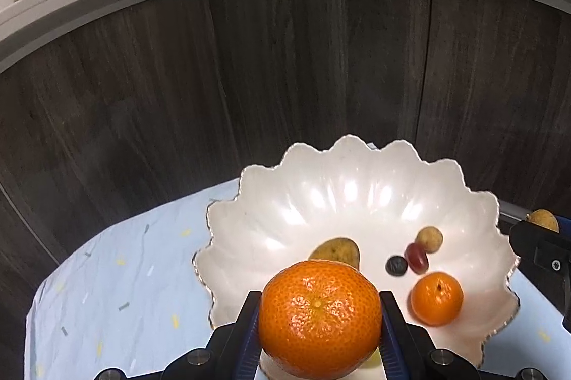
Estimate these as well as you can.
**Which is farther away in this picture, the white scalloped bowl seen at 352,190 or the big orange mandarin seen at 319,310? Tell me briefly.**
The white scalloped bowl is further.

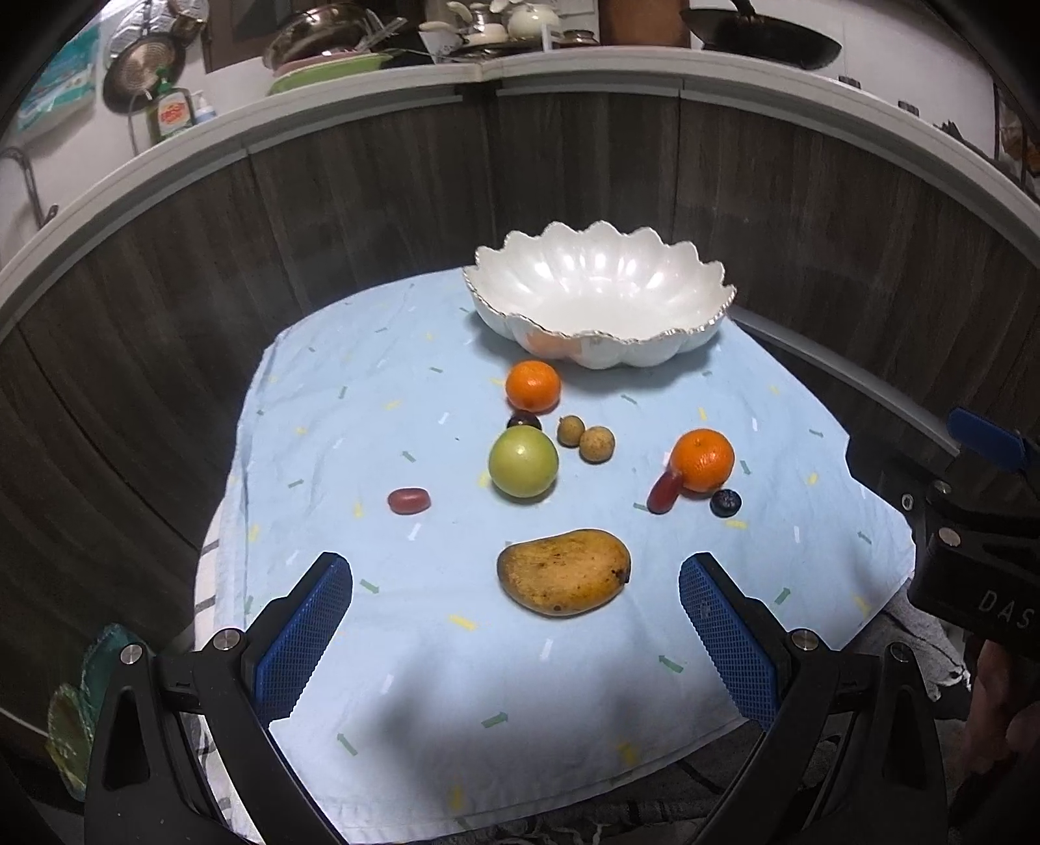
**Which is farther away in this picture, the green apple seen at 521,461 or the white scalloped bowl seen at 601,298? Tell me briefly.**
The white scalloped bowl is further.

